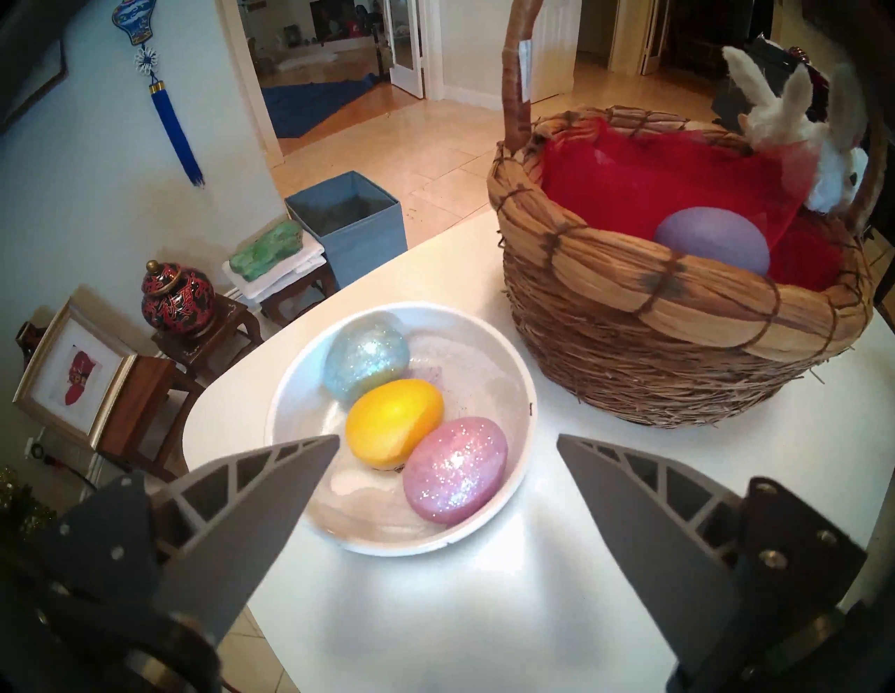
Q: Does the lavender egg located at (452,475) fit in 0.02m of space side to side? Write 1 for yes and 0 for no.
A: 0
